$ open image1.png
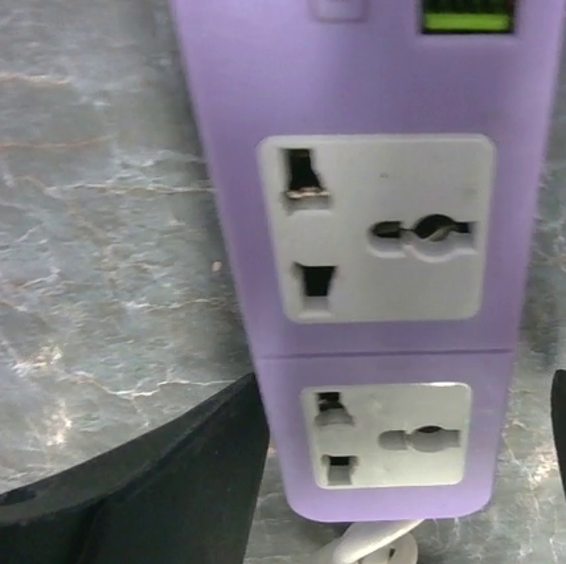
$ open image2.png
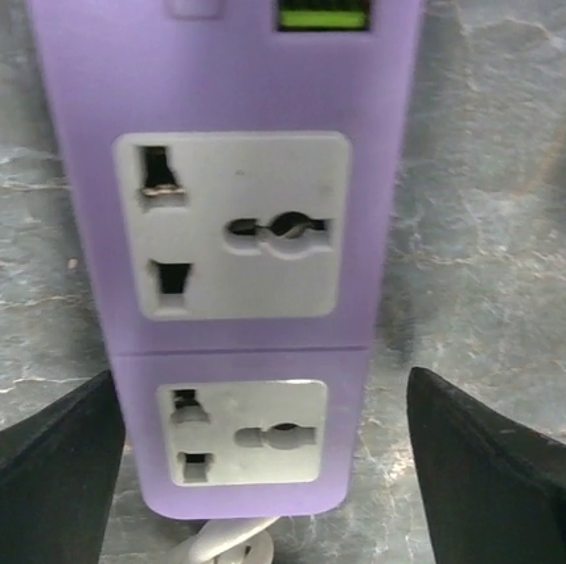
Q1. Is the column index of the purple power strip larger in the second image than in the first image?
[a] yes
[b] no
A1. b

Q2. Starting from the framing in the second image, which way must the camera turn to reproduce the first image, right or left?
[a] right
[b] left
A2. b

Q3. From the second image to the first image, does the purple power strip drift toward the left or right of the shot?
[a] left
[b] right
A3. b

